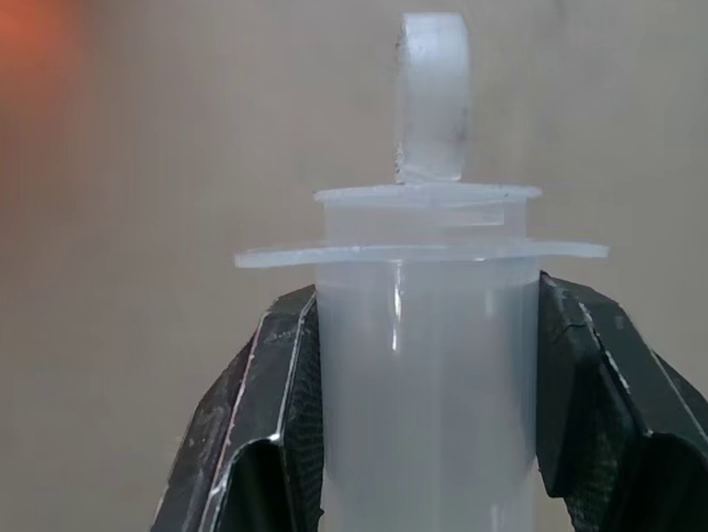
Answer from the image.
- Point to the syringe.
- (426,335)
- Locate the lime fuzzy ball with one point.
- I can't see the lime fuzzy ball here.
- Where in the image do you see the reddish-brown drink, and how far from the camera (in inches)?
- I can't tell, because I don't see any reddish-brown drink.
